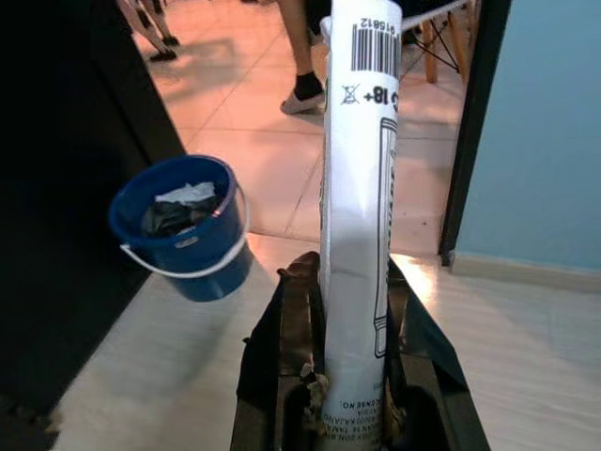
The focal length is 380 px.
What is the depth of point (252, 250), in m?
1.080
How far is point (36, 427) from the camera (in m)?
0.774
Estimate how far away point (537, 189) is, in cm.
69.3
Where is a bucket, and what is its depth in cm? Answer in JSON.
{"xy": [205, 260], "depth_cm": 84.2}
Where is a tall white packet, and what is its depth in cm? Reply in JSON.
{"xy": [362, 30], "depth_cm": 6.8}
